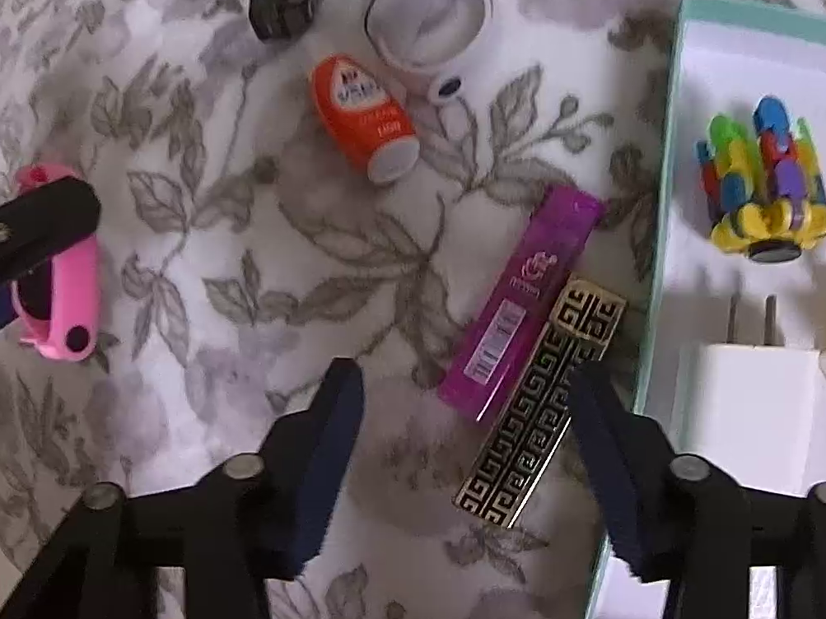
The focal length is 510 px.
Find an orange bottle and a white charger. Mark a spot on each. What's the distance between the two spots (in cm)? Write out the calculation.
Orange bottle: at (365, 126), depth ≈ 16.9 cm
White charger: at (744, 411), depth ≈ 11.4 cm
Offset in the image plane ≈ 13.7 cm
Depth offset = 16.9 − 11.4 = 5.5 cm
Total distance = √(offset in the image plane² + depth offset²) = √(13.7² + 5.5²) = 14.8 cm
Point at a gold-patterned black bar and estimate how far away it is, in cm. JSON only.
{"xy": [548, 402], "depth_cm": 14.1}
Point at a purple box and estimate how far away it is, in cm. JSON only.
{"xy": [519, 306], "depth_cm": 15.4}
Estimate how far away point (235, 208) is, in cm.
20.0
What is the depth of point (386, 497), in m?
0.159
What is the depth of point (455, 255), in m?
0.174
